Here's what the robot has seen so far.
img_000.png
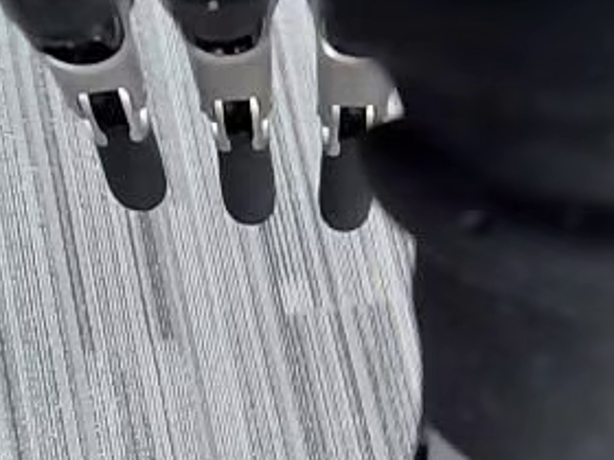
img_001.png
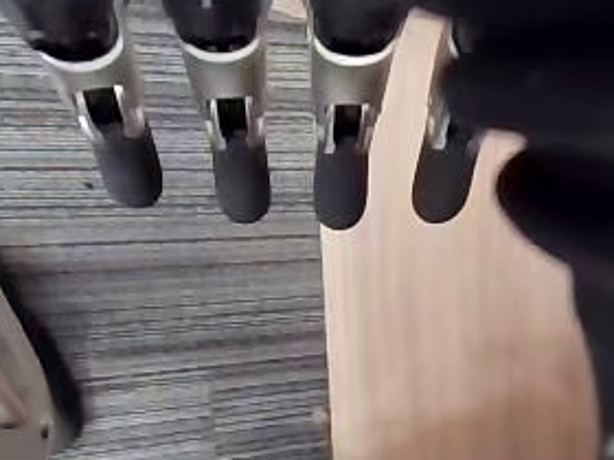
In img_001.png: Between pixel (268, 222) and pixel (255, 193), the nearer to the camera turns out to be pixel (255, 193).
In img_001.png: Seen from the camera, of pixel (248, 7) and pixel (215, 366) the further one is pixel (215, 366).
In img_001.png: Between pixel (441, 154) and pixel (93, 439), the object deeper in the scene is pixel (93, 439).
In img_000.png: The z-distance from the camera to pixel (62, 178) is 61cm.
